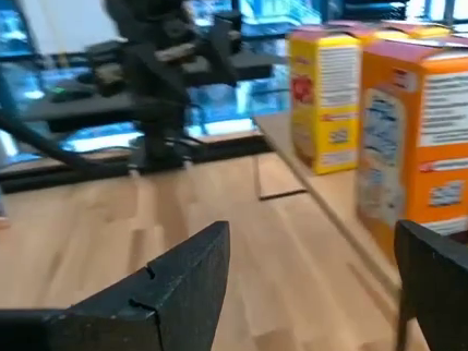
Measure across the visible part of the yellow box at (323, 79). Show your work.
Physical size ~ 13.0 cm
Edges: (315, 171), (329, 25)
Size in pixels = sqrt((329 - 315)**2 + (171 - 25)**2) = 147 px
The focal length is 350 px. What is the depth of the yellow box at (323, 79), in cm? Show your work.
Depth = focal length * physical size / size in pixels = 350 * 13.0 / 147 = 31.0 cm
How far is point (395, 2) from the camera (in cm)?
222.4
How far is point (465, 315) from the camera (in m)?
0.071
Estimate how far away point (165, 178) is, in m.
0.703
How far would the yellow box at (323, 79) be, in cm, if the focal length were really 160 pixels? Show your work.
Depth = focal length * physical size / size in pixels = 160 * 13.0 / 147 = 14.1 cm
